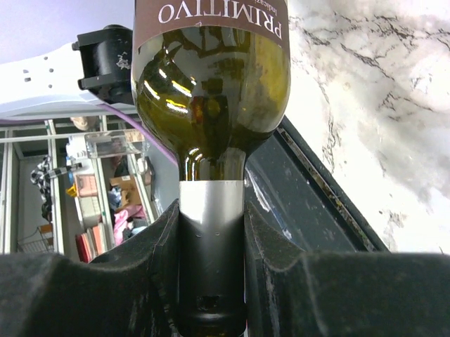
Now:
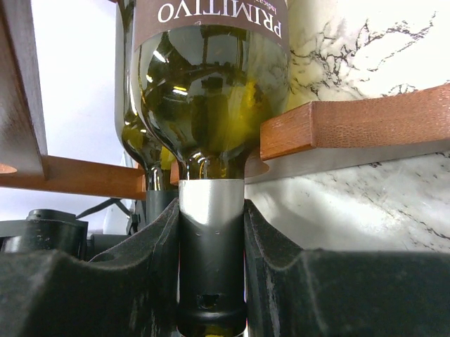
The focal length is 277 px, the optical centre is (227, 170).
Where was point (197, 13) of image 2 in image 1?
moved
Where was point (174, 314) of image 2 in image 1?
on the gripper
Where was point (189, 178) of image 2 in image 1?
moved
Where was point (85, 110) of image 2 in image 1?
out of view
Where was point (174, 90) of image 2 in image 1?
moved
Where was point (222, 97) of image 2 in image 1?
moved
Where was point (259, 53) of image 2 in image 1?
moved
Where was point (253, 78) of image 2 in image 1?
moved
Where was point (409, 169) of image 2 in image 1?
out of view
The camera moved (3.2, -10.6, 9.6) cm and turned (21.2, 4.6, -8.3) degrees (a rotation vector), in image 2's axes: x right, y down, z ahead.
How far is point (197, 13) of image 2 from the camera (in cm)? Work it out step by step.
In image 1: it moved, so can't triangulate
Depth by eye: about 9.9 cm
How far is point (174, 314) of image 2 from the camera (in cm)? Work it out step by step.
In image 1: it moves with the camera, so can't triangulate
Depth by eye: about 10.7 cm
